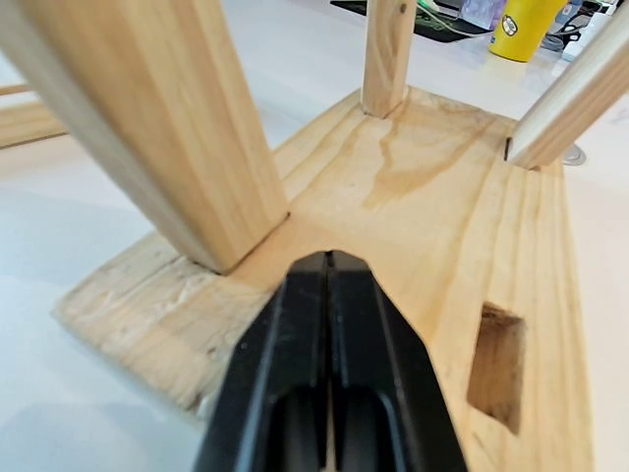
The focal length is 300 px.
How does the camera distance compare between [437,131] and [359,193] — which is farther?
[437,131]

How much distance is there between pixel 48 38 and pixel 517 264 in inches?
5.80

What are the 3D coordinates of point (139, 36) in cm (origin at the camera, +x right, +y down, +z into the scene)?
(-3.8, -4.5, 6.2)

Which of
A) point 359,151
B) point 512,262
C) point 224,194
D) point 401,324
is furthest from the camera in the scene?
point 359,151

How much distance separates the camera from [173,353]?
7.9 centimetres

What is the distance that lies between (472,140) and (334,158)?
9.0 centimetres

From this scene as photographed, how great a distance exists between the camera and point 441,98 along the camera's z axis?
0.22 meters

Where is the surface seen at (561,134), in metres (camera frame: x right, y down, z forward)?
(0.129, -0.062, 0.157)

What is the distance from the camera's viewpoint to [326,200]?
130mm

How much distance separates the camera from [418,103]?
0.21 meters

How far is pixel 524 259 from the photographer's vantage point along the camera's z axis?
11.7cm

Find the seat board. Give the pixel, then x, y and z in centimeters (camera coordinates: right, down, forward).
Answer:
(412,197), at (4.3, -2.4, 13.6)

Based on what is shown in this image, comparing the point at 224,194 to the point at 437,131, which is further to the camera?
the point at 437,131

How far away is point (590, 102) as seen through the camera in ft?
0.47

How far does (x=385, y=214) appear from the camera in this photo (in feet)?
0.41

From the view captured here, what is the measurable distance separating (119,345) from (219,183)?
0.169 ft

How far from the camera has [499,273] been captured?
0.11m

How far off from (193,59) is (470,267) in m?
0.11
